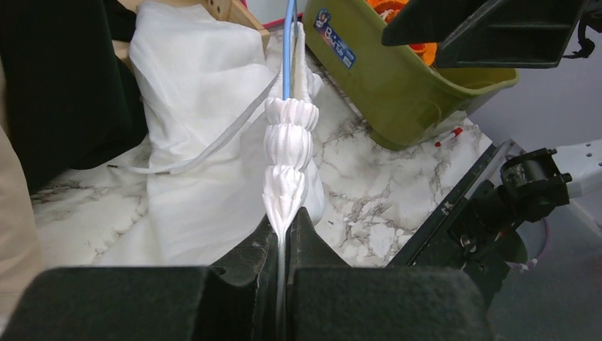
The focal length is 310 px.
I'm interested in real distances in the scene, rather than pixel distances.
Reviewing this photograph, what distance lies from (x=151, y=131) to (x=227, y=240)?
15.3cm

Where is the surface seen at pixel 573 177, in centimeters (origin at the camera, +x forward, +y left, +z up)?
(40.8, -36.1, -0.5)

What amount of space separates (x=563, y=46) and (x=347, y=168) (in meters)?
0.326

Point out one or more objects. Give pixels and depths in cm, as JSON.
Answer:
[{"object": "bin", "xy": [397, 71], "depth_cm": 45.4}]

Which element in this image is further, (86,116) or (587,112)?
(587,112)

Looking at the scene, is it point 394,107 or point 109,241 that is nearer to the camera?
point 109,241

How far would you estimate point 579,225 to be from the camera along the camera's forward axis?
0.661 metres

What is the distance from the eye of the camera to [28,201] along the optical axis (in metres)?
0.222

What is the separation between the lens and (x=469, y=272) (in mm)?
467

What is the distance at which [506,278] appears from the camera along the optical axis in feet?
1.610

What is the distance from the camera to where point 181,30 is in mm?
433

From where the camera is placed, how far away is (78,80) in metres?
0.249

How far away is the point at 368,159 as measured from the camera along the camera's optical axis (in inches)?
20.70

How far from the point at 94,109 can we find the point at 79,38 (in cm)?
6.7

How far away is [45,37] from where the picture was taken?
0.206 meters

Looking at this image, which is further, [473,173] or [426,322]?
[473,173]

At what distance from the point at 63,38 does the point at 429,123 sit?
467mm

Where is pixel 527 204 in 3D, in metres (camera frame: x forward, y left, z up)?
(0.442, -0.324, -0.045)
